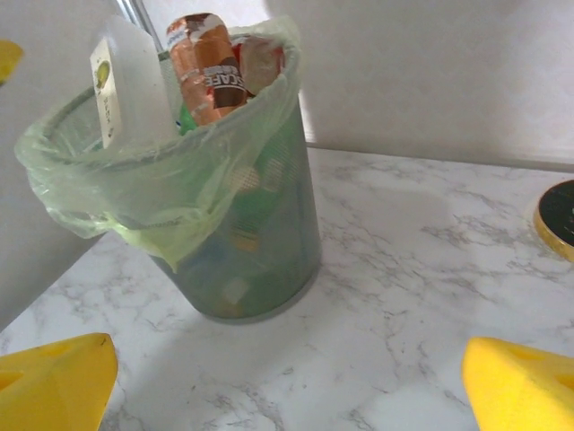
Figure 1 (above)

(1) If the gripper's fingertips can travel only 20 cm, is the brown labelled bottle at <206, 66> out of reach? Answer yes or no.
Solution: Yes
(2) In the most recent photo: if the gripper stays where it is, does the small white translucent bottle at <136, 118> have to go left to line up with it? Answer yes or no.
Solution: No
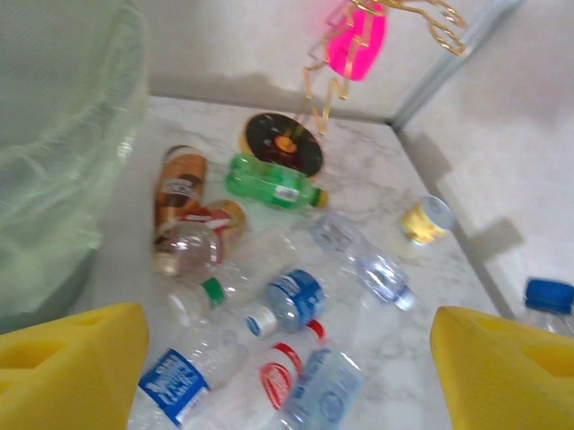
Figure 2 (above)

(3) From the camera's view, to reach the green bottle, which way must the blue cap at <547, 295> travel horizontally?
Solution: Left
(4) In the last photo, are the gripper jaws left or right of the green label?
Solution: Right
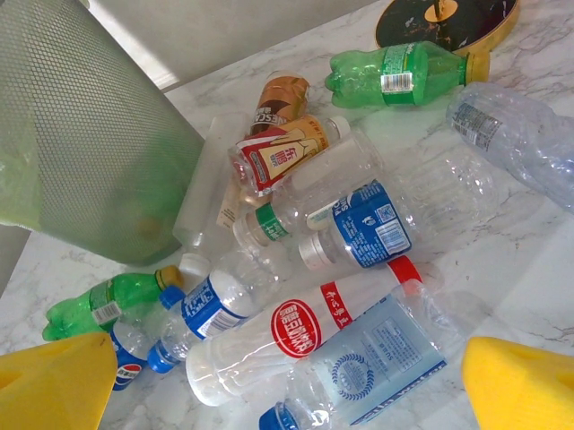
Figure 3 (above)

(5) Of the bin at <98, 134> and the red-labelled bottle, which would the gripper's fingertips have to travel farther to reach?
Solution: The bin
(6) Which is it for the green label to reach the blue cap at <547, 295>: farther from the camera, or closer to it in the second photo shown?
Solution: Closer
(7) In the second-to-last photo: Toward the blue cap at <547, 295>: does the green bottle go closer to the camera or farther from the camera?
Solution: Closer
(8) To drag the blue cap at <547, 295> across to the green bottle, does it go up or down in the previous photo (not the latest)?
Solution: Up
